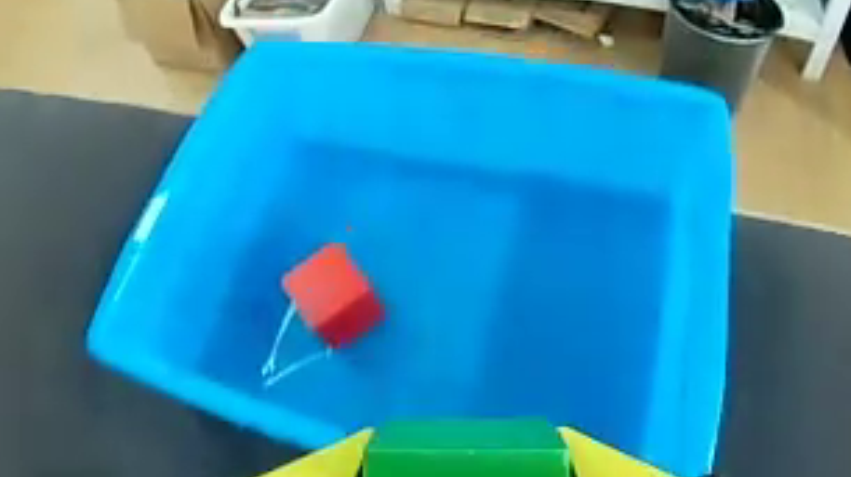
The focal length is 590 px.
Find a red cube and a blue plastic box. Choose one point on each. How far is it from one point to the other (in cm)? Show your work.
Red cube: at (330, 291), depth ≈ 23.2 cm
Blue plastic box: at (528, 207), depth ≈ 28.1 cm
Offset across the image ≈ 9.0 cm
Depth offset = 28.1 - 23.2 = 4.9 cm
Distance = √(offset across the image² + depth offset²) = √(9.0² + 4.9²) = 10.2 cm
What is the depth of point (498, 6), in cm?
141.6
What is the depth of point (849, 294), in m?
0.25
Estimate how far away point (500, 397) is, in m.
0.24
